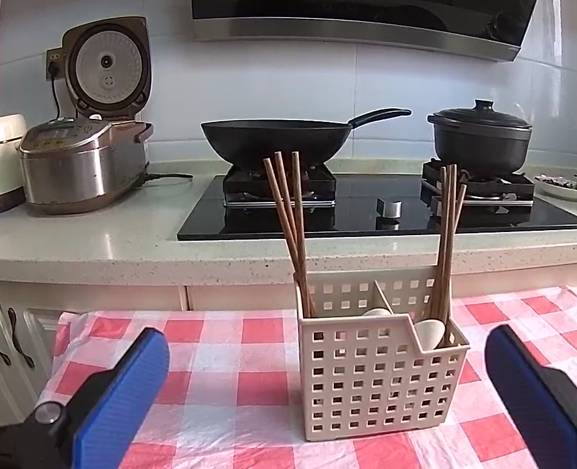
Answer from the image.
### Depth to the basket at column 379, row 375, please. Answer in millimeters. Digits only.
302

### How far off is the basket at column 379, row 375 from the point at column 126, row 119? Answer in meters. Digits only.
0.913

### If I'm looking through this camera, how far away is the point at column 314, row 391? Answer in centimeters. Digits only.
30.6

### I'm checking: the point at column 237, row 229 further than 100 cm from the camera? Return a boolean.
False

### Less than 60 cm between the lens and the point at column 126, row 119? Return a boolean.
False

